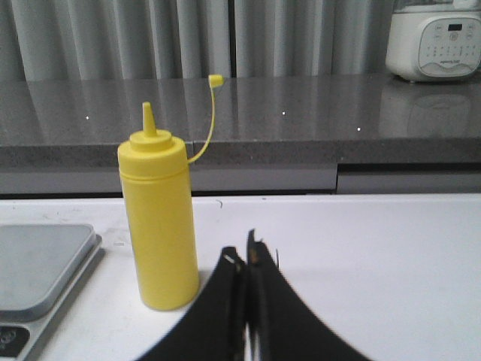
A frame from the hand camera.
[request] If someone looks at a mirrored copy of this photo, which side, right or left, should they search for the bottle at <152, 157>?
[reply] right
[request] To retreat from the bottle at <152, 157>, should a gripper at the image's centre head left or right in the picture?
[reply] right
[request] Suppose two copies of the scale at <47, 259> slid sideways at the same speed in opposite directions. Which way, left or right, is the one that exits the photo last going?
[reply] right
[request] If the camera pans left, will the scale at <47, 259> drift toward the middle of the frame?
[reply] yes
